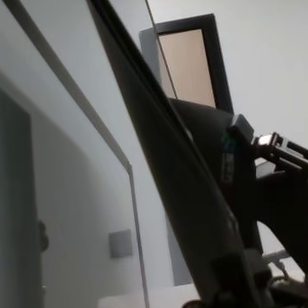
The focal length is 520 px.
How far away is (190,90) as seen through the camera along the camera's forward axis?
1.832 metres

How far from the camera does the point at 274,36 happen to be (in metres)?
1.906

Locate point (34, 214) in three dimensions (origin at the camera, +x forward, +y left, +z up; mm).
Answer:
(226, 52, -27)

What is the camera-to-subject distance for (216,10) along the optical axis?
6.433 ft

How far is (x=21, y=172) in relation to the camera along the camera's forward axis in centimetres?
21.9

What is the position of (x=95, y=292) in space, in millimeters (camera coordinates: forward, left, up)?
(296, 34, -80)

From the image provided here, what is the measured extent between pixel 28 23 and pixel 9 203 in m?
0.104

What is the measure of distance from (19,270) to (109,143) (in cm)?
21.2

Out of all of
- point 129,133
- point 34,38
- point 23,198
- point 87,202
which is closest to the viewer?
point 23,198

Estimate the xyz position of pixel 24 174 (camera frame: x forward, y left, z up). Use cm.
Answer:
(22.3, 5.6, -0.9)

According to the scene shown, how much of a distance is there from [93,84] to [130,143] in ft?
0.412

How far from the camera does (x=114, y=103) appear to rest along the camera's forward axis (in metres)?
0.457

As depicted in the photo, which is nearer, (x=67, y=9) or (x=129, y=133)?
(x=67, y=9)

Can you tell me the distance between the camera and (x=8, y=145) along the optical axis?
0.691ft

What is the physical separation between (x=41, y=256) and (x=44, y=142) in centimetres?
5.9

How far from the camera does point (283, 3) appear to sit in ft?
6.394

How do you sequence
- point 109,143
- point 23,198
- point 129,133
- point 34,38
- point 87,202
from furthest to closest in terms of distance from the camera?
1. point 129,133
2. point 109,143
3. point 87,202
4. point 34,38
5. point 23,198

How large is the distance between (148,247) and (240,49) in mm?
1508

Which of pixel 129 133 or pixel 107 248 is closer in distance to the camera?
pixel 107 248

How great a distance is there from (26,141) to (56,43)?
93 mm

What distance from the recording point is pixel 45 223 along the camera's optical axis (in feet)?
0.783

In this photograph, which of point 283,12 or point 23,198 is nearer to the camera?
point 23,198

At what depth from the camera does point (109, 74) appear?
1.505ft
